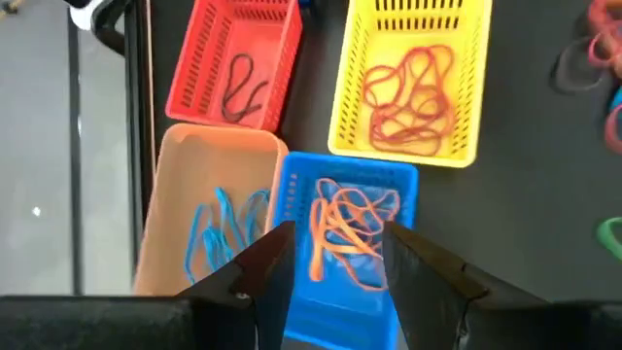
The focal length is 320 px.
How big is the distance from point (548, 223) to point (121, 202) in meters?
1.609

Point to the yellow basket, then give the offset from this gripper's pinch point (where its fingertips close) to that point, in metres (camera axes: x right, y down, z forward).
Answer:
[413,79], offset (0.087, -0.116, 0.196)

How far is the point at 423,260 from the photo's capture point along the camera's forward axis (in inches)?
2.95

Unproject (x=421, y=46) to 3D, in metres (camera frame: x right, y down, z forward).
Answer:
(0.105, -0.129, 0.307)

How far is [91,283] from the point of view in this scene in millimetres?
1446

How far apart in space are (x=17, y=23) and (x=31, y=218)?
3.759ft

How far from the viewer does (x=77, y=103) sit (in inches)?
63.11

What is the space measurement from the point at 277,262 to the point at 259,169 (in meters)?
0.277

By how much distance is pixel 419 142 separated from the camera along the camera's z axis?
297 millimetres

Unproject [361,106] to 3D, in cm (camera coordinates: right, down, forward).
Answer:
(4.7, -7.2, 31.4)

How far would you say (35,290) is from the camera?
1.545m

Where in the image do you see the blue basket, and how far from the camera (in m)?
[342,233], 0.299 m

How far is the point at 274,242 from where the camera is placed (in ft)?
0.275

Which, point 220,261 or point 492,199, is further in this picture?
point 220,261

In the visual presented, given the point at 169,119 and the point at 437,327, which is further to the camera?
the point at 169,119

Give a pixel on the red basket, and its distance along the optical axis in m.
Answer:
(233, 63), 0.369 m

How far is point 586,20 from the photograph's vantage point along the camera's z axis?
0.271 metres

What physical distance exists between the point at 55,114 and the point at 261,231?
74.50 inches

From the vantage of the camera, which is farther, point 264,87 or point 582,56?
point 264,87

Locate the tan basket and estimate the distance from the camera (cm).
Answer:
[203, 210], 35.6 cm

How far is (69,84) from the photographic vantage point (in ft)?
5.368
